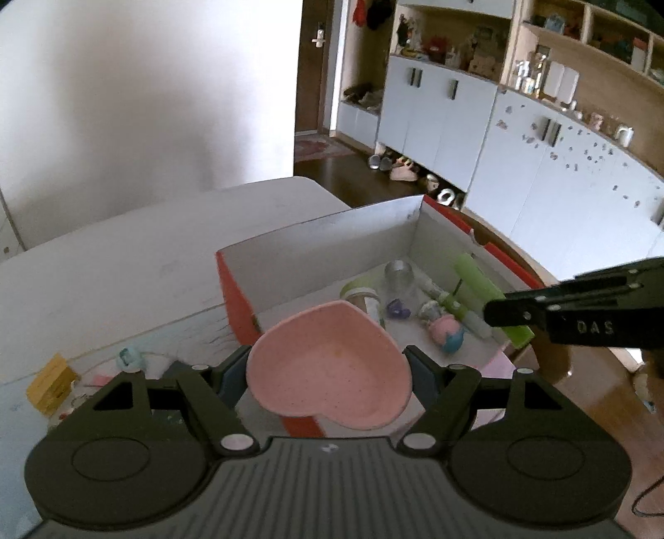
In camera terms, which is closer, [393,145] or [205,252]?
[205,252]

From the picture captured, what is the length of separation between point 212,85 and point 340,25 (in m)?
1.998

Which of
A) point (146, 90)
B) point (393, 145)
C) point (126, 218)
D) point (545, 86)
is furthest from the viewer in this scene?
point (393, 145)

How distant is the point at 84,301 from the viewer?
331mm

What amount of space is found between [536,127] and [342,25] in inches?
75.48

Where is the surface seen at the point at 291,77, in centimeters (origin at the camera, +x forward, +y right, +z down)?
(103.3, -14.8, -78.3)

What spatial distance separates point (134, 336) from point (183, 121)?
0.934 m

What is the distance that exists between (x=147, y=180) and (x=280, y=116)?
1.919ft

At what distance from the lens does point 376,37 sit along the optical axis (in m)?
2.223

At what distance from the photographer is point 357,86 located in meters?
2.548

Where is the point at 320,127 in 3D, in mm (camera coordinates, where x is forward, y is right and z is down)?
(2890, -91, -1504)

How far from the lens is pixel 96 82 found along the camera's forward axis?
644 mm

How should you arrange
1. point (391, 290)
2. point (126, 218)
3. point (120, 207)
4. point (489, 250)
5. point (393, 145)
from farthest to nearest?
point (393, 145) > point (120, 207) > point (126, 218) > point (391, 290) > point (489, 250)

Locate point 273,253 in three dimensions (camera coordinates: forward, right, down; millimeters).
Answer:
(310, -56, -23)

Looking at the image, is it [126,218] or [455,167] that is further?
[455,167]

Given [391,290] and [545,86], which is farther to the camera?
[545,86]

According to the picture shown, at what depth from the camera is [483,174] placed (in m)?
1.692

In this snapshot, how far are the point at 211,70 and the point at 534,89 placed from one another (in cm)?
174.8

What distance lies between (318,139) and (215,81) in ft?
6.571

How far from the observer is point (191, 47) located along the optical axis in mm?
759

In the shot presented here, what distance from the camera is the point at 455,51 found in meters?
1.716

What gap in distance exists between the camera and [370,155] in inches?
101.12

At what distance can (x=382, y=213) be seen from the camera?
362mm
